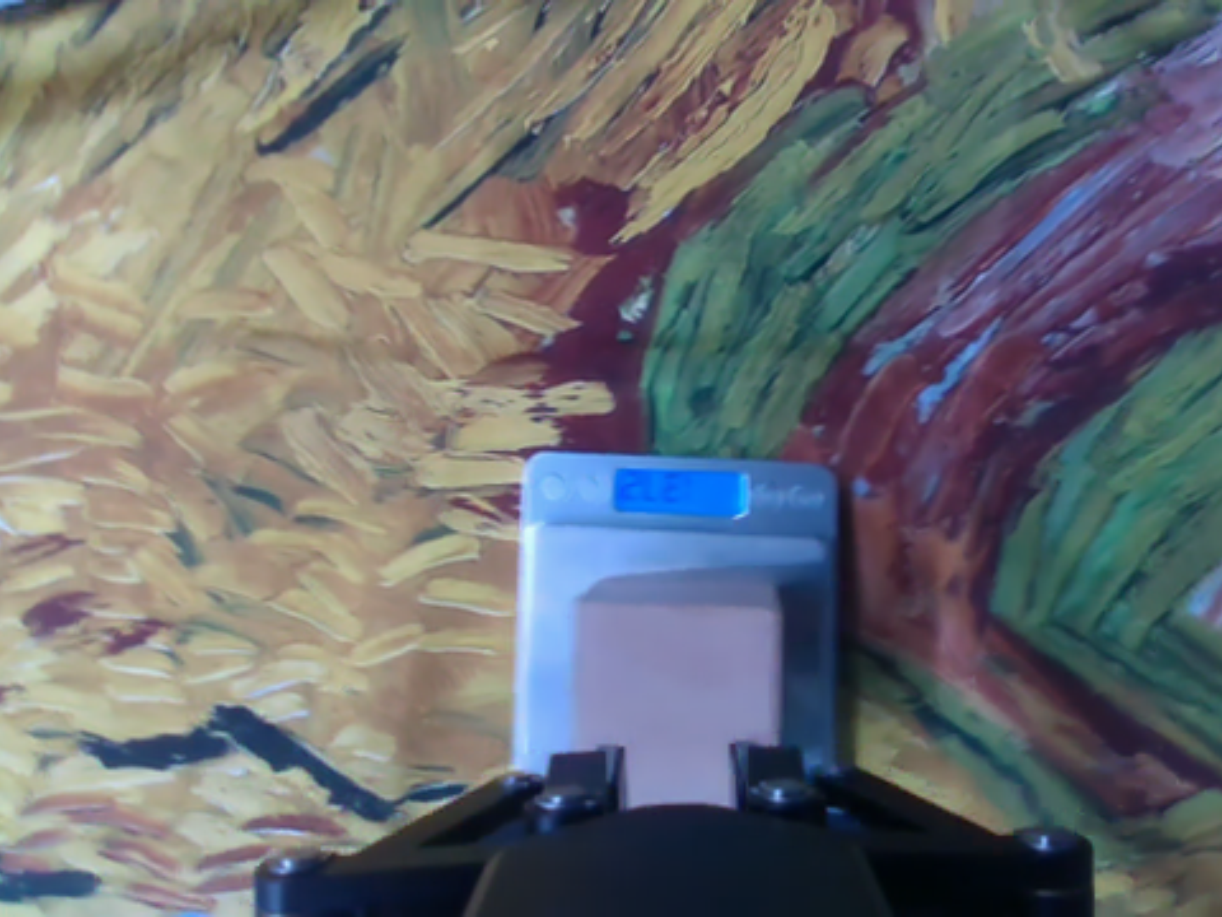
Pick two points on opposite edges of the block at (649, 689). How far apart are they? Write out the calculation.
True size ≈ 5.7 cm
Endpoints: (574, 689), (780, 689)
Apparent size = 780 - 574 = 206 px
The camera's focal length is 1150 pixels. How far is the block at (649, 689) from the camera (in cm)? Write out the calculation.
Distance from the camera = focal length * true size / apparent size = 1150 * 5.7 / 206 = 31.8 cm
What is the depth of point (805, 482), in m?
0.379
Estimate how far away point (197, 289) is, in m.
0.401
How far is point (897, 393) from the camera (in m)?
0.386
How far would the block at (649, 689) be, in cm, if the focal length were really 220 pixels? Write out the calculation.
Distance from the camera = focal length * true size / apparent size = 220 * 5.7 / 206 = 6.1 cm
